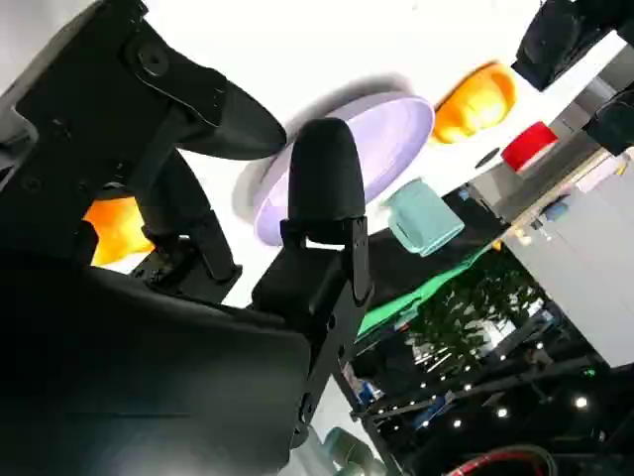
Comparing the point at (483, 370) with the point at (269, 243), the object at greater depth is the point at (483, 370).
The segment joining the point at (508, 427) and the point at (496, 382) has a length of 0.54 meters.
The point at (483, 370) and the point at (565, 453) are 1.02 meters apart.
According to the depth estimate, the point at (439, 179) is 0.65 meters from the camera.
